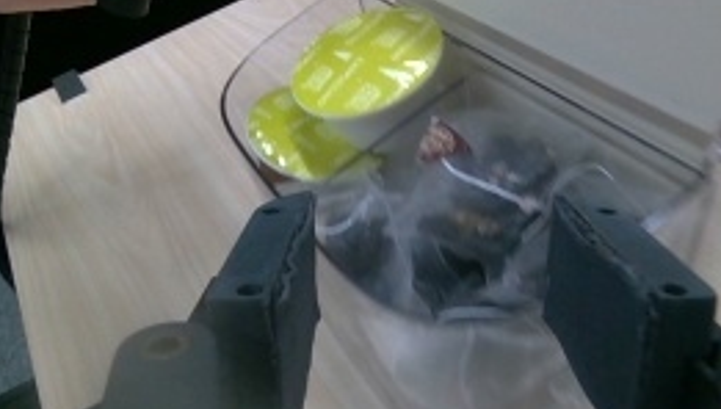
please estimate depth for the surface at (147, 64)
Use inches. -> That's 19.5 in.
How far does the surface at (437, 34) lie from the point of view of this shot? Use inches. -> 7.8 in from the camera.
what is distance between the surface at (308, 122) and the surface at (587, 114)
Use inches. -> Roughly 4.0 in.
